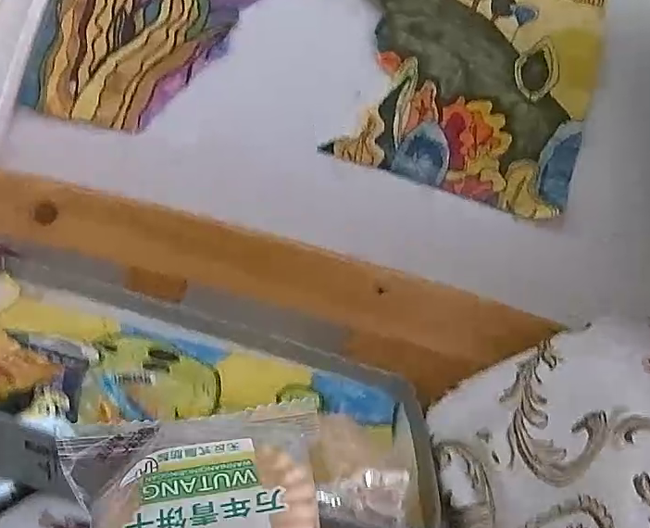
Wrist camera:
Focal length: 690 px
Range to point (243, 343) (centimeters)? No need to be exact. 55 centimeters
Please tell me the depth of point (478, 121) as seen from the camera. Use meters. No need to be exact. 0.64 meters
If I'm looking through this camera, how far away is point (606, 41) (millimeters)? 648 millimeters
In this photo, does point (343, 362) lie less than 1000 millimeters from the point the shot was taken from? Yes
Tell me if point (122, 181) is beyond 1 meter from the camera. No
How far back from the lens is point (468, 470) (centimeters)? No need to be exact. 38 centimeters
